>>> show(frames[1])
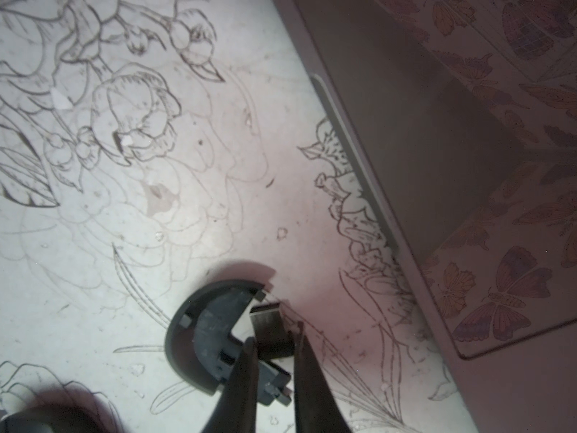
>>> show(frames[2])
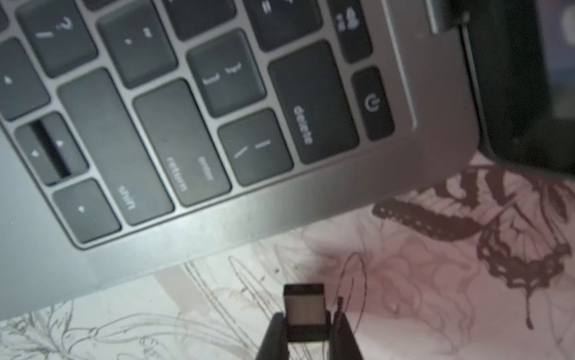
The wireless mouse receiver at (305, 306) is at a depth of ninety-four millimetres.
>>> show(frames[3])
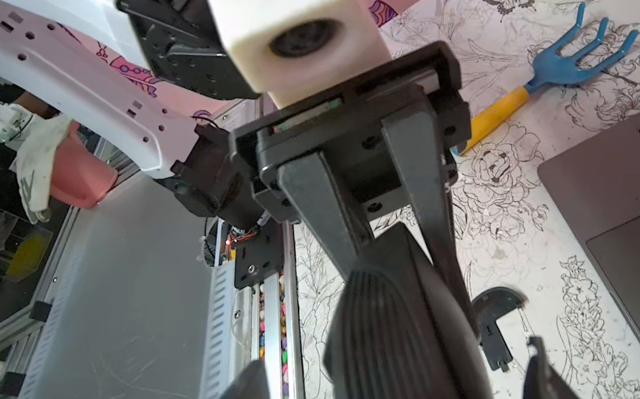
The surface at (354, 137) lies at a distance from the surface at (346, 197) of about twenty-four millimetres.
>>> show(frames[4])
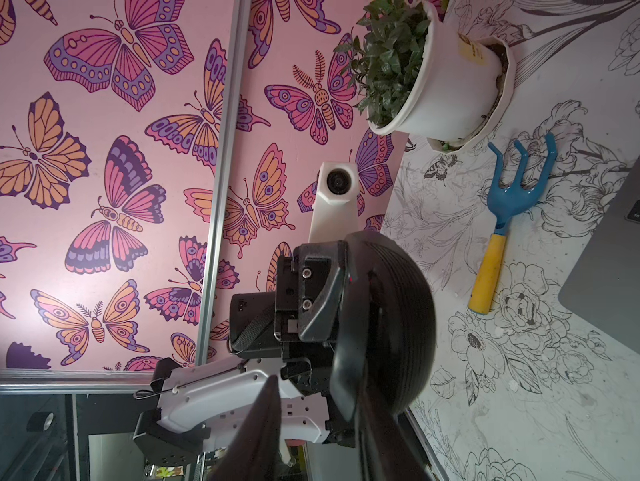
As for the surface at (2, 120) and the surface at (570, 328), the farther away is the surface at (2, 120).
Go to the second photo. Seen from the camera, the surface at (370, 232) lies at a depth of ninety-three millimetres.
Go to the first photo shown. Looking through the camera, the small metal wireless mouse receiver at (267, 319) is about ninety-two millimetres away.
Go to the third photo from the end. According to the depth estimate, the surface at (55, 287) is one hundred six millimetres from the camera.
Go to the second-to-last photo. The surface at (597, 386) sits two hundred fifty-three millimetres from the camera.
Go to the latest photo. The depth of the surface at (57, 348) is six hundred seventy-six millimetres.
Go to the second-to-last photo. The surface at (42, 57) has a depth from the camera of three hundred sixty-seven millimetres.
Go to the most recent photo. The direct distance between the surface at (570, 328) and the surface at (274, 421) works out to three hundred forty-one millimetres.
